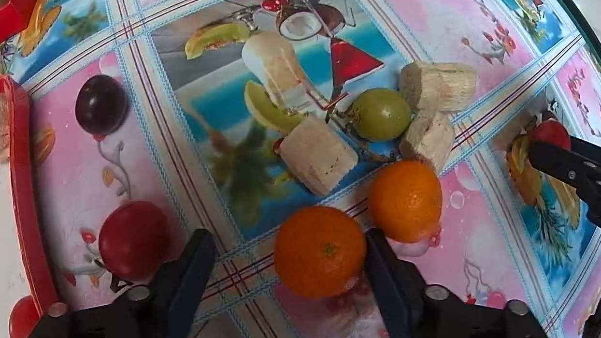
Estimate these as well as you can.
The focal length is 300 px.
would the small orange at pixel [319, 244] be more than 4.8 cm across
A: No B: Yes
A: No
